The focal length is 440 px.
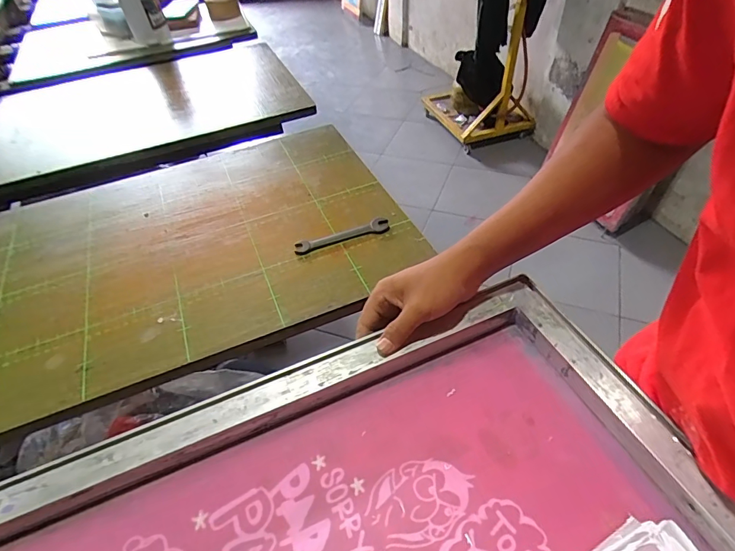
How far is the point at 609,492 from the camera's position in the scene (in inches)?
13.30

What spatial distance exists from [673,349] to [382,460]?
248mm

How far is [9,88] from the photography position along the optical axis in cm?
101.2

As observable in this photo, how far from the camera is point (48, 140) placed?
1.054 metres

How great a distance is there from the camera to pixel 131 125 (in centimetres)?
112.0

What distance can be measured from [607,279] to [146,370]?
1535 millimetres

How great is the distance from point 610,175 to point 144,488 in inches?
18.89

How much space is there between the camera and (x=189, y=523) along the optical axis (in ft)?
1.117

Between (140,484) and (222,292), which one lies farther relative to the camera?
(222,292)

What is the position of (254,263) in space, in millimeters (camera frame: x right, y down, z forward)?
(-140, -15, 541)

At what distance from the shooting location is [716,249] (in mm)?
275

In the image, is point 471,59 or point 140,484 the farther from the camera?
point 471,59

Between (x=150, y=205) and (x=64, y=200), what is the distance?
0.147m

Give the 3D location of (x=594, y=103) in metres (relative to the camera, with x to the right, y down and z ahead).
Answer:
(0.880, -0.666, 1.684)

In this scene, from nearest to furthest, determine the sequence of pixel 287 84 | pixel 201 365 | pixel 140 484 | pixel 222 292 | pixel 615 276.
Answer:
pixel 140 484 → pixel 201 365 → pixel 222 292 → pixel 287 84 → pixel 615 276

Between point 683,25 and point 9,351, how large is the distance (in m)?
0.660

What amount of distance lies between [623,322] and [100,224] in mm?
1606

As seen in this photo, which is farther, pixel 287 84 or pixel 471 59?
pixel 471 59

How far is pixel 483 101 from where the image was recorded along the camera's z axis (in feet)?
7.755

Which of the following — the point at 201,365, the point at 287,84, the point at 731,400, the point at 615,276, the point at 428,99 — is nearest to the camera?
the point at 731,400

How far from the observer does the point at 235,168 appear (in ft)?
2.286

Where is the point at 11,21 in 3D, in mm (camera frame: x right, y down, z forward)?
(-1043, -744, 1275)

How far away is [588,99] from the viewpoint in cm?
170.1
